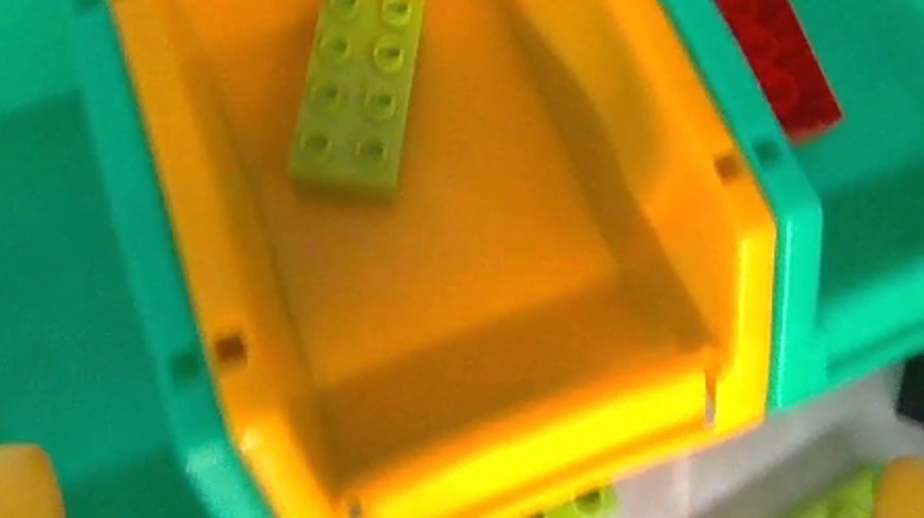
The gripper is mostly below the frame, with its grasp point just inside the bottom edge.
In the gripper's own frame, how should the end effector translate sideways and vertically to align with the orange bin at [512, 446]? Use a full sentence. In the gripper's frame, pointing the fingers straight at the orange bin at [512, 446] calls for a shift of 1.1 centimetres right and 6.6 centimetres down.
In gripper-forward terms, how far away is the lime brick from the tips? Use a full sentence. The axial distance from the jaws to the lime brick is 16.5 centimetres.
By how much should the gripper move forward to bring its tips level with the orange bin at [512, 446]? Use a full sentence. Along the gripper's pointing direction, the orange bin lies ahead of the fingertips by 7.9 centimetres.
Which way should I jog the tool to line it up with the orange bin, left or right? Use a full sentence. To grasp the orange bin, the jaws have to slide right.
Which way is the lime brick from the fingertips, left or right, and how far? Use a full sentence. Measured left/right from the fingertips, the lime brick sits 3.2 centimetres left.
